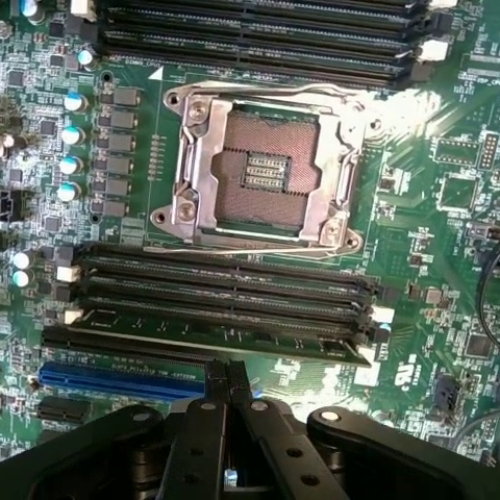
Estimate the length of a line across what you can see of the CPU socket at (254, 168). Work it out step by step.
Real size: about 8.2 cm
Edges: (177, 165), (355, 172)
Size in pixels = sqrt((355 - 177)^2 + (172 - 165)^2) = 178 px
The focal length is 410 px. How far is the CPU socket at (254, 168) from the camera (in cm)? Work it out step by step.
Depth = focal length * real size / size in pixels = 410 * 8.2 / 178 = 18.9 cm
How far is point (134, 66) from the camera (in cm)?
18.8
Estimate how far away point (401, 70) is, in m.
0.18
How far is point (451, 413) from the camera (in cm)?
20.7
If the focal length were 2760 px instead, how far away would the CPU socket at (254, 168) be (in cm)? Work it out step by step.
Depth = focal length * real size / size in pixels = 2760 * 8.2 / 178 = 127.1 cm
